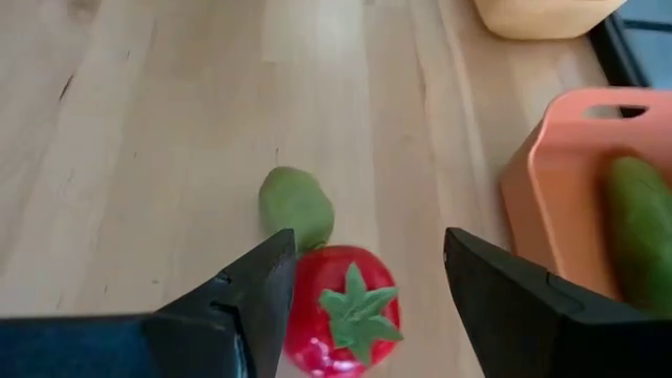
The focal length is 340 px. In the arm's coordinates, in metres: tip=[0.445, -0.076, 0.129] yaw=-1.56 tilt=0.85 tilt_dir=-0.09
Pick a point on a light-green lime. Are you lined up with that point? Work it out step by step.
Light-green lime: at (297, 206)
Spot straight below the gripper: (343, 288)
Gap right in the picture ≈ -0.024 m
Gap up in the picture ≈ 0.053 m
Picture right, in the arm's axes = (cos(yaw), sin(yaw)) = (cos(-1.56), sin(-1.56)) = (0.011, -1.000)
Picture up, in the arm's axes = (-sin(yaw), cos(yaw)) = (1.000, 0.011)
Move = gap right · picture right + gap up · picture up = -0.024 · (0.011, -1.000) + 0.053 · (1.000, 0.011) = (0.053, 0.025) m
Target = tip + move = (0.445, -0.076) + (0.053, 0.025) = (0.498, -0.051) m
Length of the move = √(0.053² + 0.025²) = 0.059 m
Lined up (within 0.02 m)? 0.059 ≥ 0.02, so no
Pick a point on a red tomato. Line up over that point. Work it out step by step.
Red tomato: at (341, 306)
Spot straight below the gripper: (343, 288)
Gap right in the picture ≈ -0.001 m
Gap up in the picture ≈ -0.008 m
Picture right, in the arm's axes = (cos(yaw), sin(yaw)) = (cos(-1.56), sin(-1.56)) = (0.011, -1.000)
Picture up, in the arm's axes = (-sin(yaw), cos(yaw)) = (1.000, 0.011)
Move = gap right · picture right + gap up · picture up = -0.001 · (0.011, -1.000) + (-0.008) · (1.000, 0.011) = (-0.008, 0.001) m
Target = tip + move = (0.445, -0.076) + (-0.008, 0.001) = (0.437, -0.075) m
Length of the move = √((-0.008)² + 0.001²) = 0.008 m
Lined up to begin with (within 0.02 m)? 0.008 < 0.02, so yes
